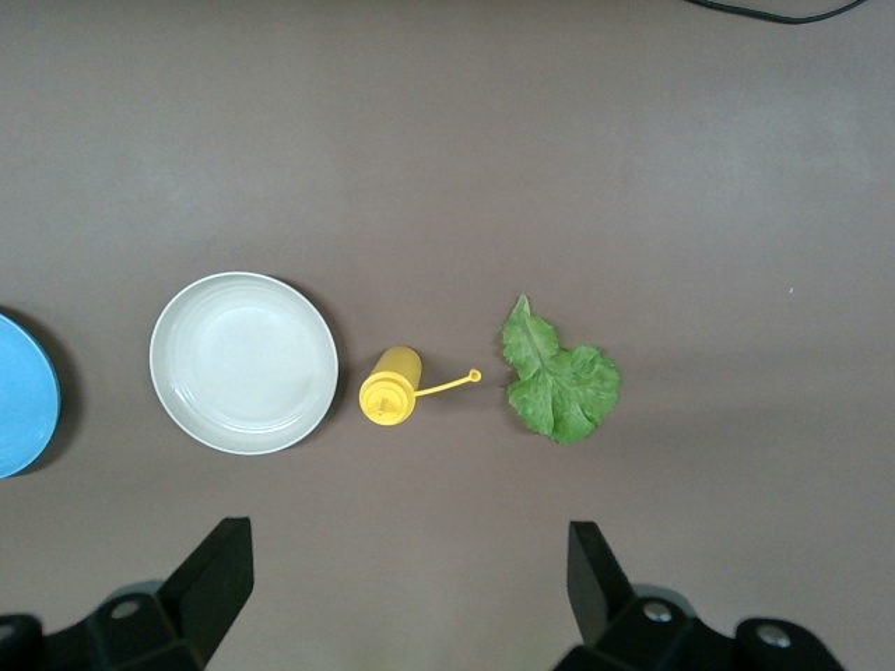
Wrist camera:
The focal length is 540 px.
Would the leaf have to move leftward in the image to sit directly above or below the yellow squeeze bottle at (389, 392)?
yes
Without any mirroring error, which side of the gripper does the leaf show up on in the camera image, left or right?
right
